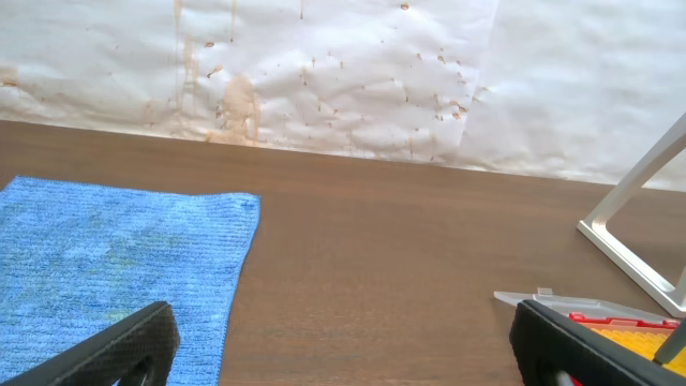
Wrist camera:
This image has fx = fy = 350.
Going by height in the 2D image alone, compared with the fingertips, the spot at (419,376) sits lower.
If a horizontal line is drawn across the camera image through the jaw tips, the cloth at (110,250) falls above it.
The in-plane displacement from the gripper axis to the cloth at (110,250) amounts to 9.3 inches to the left and 5.0 inches down.
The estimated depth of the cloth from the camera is 13.4 inches.
